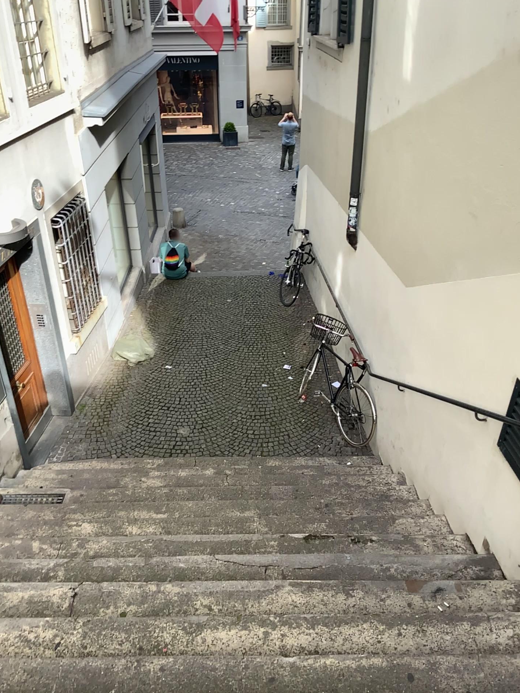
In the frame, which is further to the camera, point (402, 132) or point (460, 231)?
point (402, 132)

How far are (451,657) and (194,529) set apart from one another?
6.26ft

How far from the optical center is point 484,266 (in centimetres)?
341

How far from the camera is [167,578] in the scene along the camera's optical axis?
312 cm

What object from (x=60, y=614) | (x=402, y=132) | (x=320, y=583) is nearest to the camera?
(x=60, y=614)

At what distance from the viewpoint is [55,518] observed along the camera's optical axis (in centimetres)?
404

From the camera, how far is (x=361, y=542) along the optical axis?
3.61m

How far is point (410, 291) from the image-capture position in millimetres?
4729

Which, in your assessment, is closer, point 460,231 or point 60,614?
point 60,614

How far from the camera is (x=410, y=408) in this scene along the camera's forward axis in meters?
4.74

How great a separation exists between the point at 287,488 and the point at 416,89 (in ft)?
10.6

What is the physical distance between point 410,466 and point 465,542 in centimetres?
117

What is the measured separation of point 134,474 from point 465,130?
366cm

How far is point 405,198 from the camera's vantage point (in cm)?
477

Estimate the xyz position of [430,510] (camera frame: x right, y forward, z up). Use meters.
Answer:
(1.26, 4.33, -1.21)

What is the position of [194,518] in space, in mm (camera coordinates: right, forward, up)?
(-453, 4063, -1196)

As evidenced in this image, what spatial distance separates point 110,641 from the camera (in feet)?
8.22

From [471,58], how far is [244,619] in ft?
10.9

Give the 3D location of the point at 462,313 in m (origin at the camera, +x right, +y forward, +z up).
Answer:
(1.31, 3.75, 0.21)

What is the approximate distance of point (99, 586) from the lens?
299 centimetres

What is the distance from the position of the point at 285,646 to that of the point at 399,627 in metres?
0.53

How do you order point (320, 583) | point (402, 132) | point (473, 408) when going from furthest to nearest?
point (402, 132) → point (473, 408) → point (320, 583)
